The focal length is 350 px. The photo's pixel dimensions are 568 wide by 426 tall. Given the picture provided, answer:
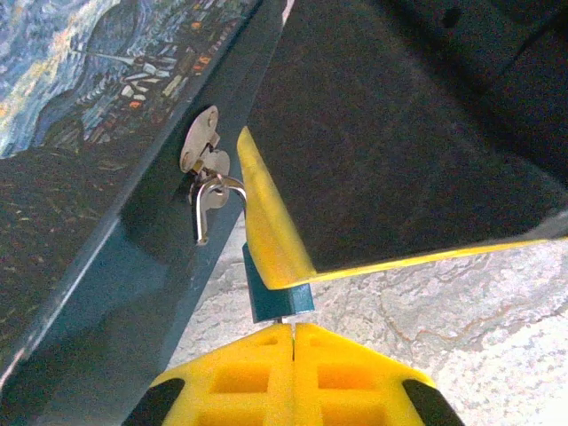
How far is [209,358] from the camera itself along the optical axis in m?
0.072

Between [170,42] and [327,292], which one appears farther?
[327,292]

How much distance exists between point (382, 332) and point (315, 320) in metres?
0.026

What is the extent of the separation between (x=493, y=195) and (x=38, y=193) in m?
0.089

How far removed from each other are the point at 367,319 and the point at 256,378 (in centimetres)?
7.4

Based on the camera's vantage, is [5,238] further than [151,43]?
No

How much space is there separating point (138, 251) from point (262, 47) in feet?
0.274

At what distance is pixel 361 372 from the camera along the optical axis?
70mm

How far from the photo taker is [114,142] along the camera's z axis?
0.279 feet

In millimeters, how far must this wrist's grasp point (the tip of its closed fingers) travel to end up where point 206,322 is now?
57

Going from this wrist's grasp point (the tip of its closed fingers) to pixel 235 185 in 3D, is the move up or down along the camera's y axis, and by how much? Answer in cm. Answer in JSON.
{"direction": "up", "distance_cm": 4.4}

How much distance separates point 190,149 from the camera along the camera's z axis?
0.093 metres

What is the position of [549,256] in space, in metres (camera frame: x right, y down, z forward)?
(0.109, 0.018, 0.143)

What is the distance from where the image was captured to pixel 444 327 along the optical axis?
5.22 inches

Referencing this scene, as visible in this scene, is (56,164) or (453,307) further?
(453,307)

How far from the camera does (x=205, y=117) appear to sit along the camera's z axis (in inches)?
3.83

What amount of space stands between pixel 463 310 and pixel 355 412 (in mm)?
96

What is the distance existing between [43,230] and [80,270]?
1.4 centimetres

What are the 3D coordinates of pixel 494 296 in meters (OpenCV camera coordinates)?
(0.082, 0.033, 0.137)

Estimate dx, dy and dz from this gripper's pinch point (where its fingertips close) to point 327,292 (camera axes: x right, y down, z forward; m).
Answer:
(0.015, -0.003, 0.049)

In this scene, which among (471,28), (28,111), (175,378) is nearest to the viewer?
(471,28)

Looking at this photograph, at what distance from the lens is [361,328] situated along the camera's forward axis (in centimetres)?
13.4

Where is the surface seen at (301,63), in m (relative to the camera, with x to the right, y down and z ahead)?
(0.002, -0.026, 0.060)

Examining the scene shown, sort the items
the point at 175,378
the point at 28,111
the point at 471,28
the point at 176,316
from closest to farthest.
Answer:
the point at 471,28
the point at 175,378
the point at 28,111
the point at 176,316

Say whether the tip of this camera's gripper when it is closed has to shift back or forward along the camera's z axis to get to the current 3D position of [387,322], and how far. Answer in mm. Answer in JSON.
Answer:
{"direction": "forward", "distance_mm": 42}

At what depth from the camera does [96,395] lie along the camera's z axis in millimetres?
87

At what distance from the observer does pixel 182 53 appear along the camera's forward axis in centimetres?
9.9
